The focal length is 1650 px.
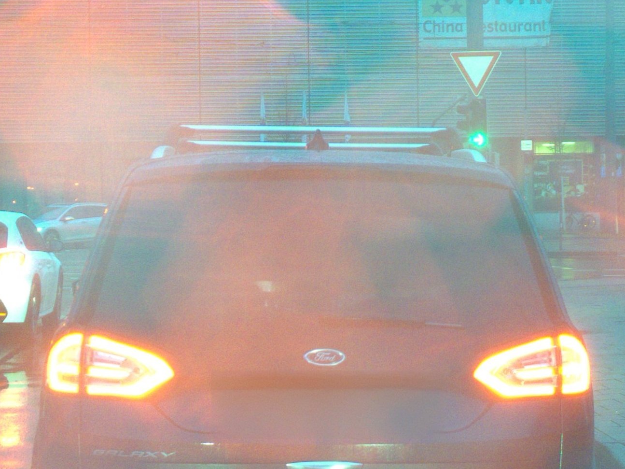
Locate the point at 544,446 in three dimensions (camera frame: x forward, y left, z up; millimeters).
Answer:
(4773, -673, -610)

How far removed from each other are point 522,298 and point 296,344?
67cm

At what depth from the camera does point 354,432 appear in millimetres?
4725

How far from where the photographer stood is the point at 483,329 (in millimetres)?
4747

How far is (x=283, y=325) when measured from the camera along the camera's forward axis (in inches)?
187

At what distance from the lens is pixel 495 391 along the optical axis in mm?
4809

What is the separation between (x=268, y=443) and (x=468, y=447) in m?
0.57

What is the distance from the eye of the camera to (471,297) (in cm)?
475

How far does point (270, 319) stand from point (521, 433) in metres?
0.79

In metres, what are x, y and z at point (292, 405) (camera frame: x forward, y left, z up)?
(4.73, 0.06, -0.49)

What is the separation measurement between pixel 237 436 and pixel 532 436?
2.79ft

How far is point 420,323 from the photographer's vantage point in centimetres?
478

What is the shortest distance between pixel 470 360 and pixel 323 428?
474mm

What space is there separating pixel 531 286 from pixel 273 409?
33.0 inches

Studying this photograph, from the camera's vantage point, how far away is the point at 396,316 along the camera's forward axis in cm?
482

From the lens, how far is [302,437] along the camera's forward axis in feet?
15.3

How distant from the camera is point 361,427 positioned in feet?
15.4

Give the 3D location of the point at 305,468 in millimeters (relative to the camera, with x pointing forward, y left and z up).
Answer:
(4711, 21, -662)
